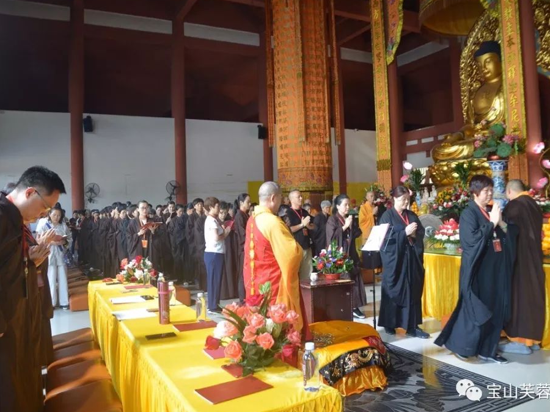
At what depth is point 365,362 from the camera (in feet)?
10.3

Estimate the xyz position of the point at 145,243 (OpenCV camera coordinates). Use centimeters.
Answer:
(-173, 50, 584)

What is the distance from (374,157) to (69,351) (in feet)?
45.8

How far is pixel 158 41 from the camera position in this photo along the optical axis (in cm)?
1229

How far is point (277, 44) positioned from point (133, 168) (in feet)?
21.8

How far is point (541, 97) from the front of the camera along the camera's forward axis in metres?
9.28

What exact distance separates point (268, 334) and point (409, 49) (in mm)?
15575

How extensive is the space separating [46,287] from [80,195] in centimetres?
878

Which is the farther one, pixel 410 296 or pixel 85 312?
pixel 85 312

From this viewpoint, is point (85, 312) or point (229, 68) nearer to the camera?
point (85, 312)

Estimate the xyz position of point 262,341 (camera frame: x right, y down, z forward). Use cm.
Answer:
(-5, 52, 170)

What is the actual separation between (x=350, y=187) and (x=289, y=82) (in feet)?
28.0

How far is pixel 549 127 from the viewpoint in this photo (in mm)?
9256

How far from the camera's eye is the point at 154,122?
12.5 metres

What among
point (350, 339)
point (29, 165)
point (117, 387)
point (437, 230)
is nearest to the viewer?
point (117, 387)

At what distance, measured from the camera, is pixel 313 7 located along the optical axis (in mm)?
7183

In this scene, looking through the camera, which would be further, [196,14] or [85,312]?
[196,14]

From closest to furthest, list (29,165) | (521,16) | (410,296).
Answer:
(410,296) < (521,16) < (29,165)

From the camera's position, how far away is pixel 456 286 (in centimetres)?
493

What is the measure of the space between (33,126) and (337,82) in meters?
8.11

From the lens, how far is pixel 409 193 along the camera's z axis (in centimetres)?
448

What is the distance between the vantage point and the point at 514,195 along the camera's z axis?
411cm

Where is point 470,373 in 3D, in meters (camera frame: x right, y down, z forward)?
(1.49, 1.28, 3.44)
